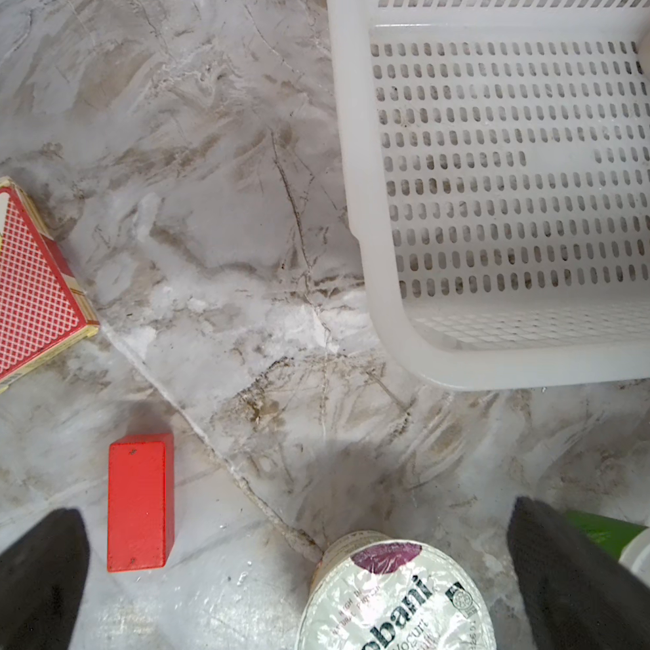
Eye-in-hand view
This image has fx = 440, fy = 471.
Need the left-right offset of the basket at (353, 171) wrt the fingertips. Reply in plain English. Seen from the wrist camera, the basket at (353, 171) is offset from the fingertips by 2.2 cm right.
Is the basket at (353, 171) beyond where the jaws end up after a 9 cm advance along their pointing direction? yep
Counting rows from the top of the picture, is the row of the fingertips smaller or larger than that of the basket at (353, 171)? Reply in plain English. The row number is larger for the fingertips.
